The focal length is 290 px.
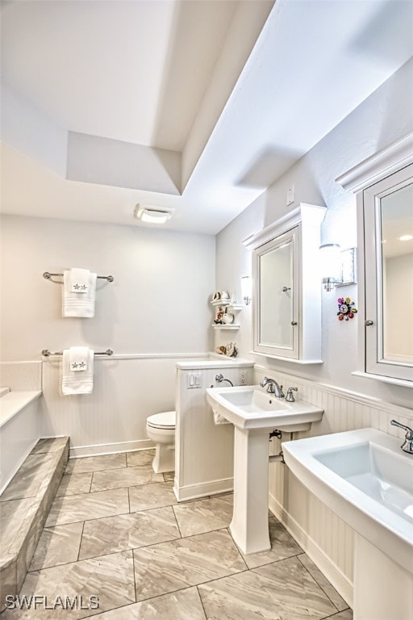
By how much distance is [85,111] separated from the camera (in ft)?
6.04

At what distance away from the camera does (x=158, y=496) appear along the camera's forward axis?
2176mm

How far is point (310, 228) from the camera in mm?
1639

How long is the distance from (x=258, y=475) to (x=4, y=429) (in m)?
1.72

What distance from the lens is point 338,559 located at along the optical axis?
1415mm

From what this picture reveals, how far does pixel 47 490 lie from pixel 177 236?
252 cm

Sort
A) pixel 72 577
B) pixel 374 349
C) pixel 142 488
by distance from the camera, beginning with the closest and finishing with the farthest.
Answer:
pixel 374 349 < pixel 72 577 < pixel 142 488

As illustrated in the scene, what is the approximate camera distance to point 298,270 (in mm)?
1691

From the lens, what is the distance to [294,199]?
188 cm

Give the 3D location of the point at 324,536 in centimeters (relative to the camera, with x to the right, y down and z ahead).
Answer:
(63, 120, 152)

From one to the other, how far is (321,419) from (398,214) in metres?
1.10

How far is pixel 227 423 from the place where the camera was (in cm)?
220

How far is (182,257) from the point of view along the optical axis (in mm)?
3223

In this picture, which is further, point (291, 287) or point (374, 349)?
point (291, 287)

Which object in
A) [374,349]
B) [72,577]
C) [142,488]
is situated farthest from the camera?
[142,488]

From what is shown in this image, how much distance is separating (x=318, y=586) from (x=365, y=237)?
169 centimetres

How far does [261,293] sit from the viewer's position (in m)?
2.17

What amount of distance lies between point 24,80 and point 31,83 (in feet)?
0.10

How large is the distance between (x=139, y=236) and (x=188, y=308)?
942 mm

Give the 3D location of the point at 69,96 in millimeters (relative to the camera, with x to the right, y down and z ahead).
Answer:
(-819, -1279, 1721)

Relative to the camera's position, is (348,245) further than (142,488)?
No

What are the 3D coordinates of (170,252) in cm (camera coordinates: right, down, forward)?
(-40, -64, 319)

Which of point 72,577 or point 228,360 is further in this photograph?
point 228,360
